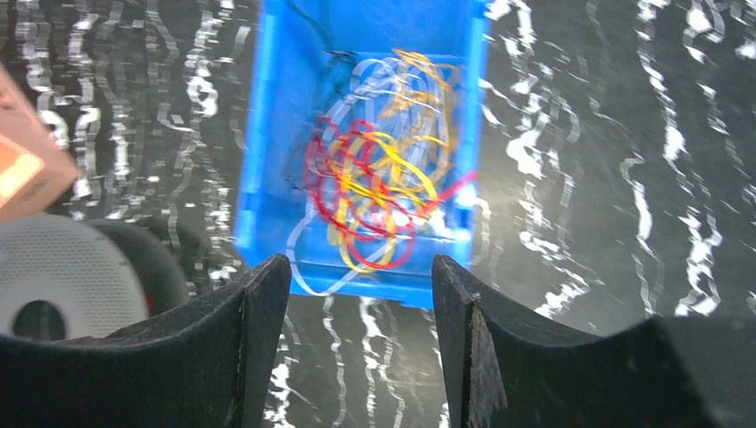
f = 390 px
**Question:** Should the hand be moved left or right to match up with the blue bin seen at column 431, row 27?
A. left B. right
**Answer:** B.

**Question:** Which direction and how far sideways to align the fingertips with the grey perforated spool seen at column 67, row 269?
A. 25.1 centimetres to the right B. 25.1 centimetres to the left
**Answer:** B.

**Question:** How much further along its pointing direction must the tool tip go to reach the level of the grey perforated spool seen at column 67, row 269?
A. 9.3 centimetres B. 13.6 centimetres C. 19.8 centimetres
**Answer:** A.

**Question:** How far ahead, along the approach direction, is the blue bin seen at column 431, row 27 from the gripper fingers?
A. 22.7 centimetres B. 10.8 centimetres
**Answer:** A.

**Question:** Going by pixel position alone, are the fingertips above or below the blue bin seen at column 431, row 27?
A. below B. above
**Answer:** A.

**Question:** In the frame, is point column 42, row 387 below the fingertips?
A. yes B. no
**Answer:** A.

